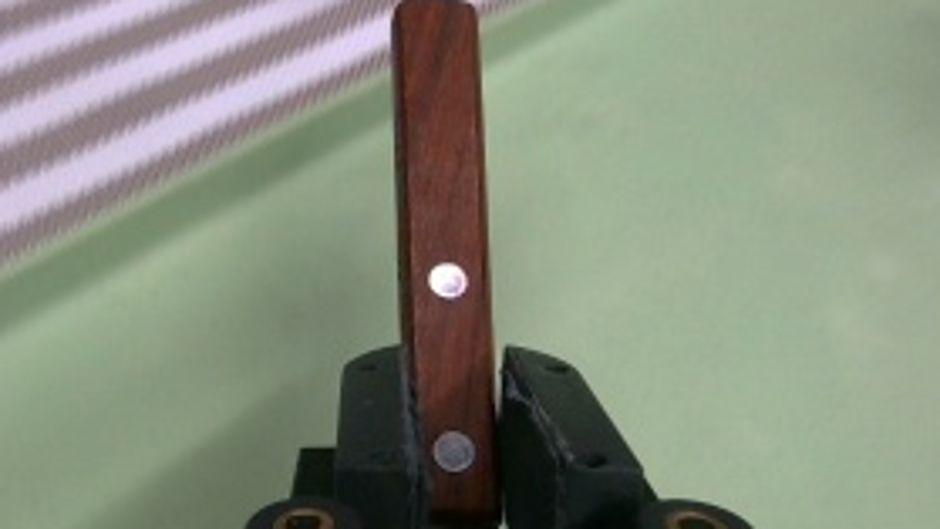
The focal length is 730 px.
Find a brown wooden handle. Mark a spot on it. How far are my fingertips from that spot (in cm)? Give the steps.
Where the fingertips would meet: pixel (453, 412), depth ≈ 11.4 cm
Brown wooden handle: pixel (446, 338), depth ≈ 9.7 cm
Forward = object depth - fingertip depth = 9.7 - 11.4 = -1.7 cm
Right of the fingertips ≈ -0.2 cm
Down from the fingertips ≈ -1.1 cm
Total distance = √(forward² + right² + down²) = √((-1.7)² + (-0.2)² + (-1.1)²) = 2.0 cm
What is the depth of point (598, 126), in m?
0.208
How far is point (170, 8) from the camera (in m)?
0.208
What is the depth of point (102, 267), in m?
0.160
